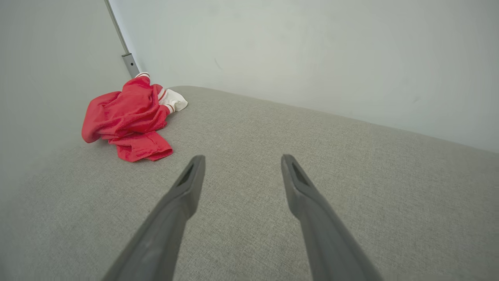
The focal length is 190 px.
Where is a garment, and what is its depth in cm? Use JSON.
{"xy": [125, 115], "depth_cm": 30.8}
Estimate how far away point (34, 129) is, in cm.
66.9
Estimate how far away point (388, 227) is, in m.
0.178
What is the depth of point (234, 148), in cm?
28.5
